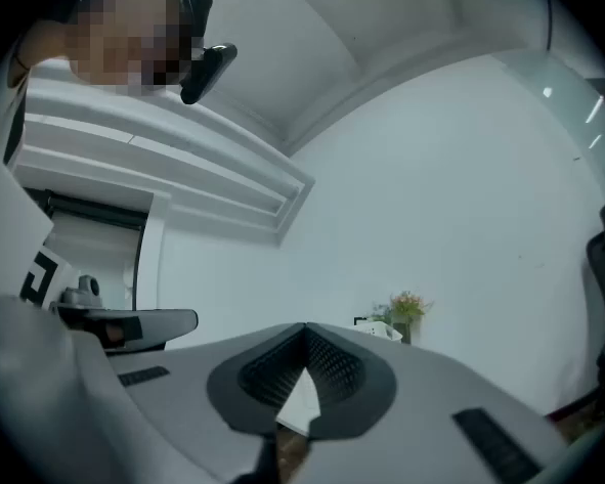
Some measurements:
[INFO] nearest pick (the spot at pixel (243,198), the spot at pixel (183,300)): the spot at pixel (183,300)
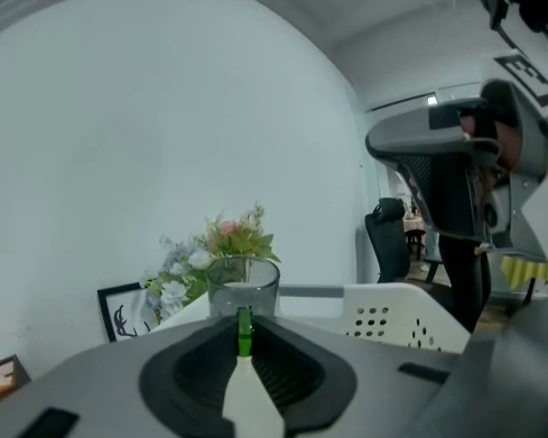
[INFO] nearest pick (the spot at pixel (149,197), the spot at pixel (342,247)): the spot at pixel (149,197)
